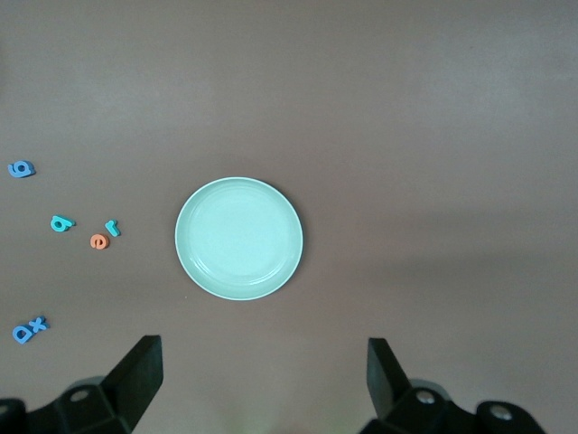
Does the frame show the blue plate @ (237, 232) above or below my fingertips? In the frame, the blue plate @ (237, 232) is above the fingertips.
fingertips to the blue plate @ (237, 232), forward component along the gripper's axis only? 15.7 in ahead.
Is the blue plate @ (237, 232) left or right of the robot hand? Confirmed: left.
